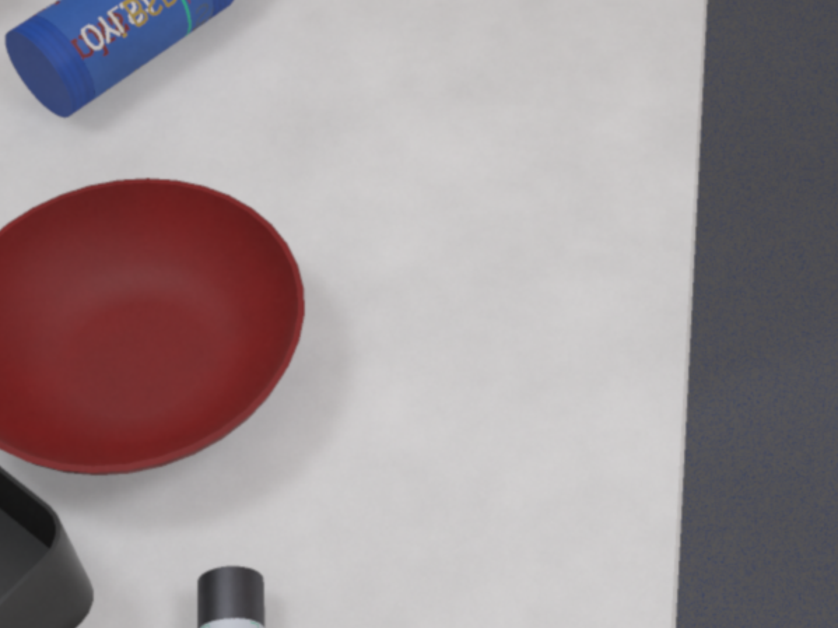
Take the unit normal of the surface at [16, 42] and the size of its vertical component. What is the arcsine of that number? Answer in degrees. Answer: about 0°
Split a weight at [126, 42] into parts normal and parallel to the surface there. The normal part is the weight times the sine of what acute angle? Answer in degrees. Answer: about 18°
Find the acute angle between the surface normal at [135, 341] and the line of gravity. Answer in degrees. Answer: about 0°
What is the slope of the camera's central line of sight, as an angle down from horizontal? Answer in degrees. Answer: about 53°
